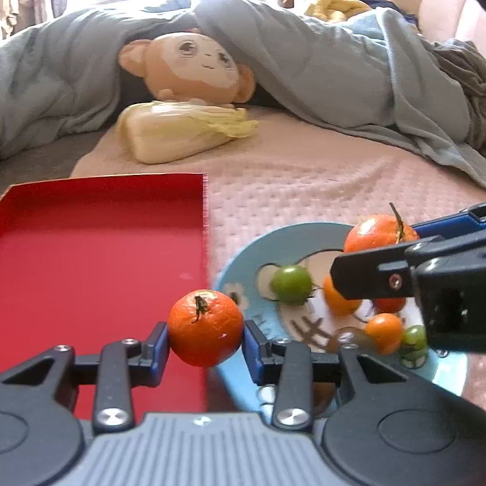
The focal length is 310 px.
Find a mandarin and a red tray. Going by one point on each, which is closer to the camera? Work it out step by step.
Mandarin: pixel (205, 328), depth: about 13.5 cm
Red tray: pixel (75, 264), depth: about 26.6 cm
Comparison: 13.5 < 26.6
Closer to the camera: mandarin
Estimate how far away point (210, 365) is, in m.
0.140
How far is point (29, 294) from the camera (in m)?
0.241
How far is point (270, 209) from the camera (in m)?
0.318
